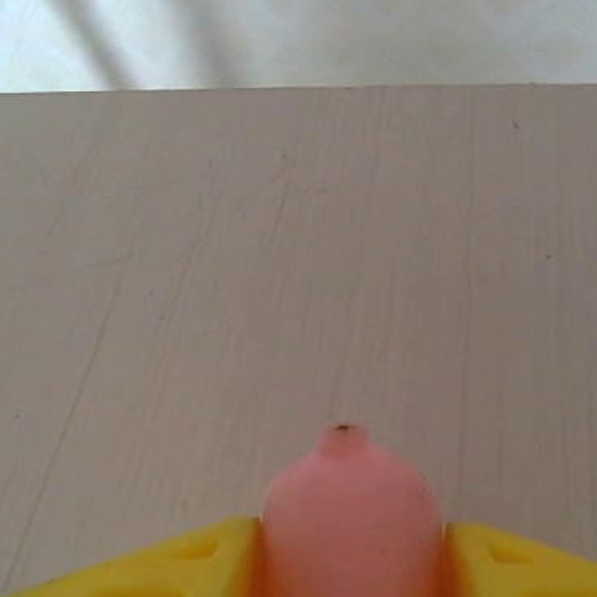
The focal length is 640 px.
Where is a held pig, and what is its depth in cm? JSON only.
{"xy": [348, 480], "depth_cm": 8.9}
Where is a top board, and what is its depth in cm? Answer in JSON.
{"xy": [351, 234], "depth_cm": 14.9}
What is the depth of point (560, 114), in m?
0.162
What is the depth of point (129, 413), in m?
0.131
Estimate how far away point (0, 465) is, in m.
0.128
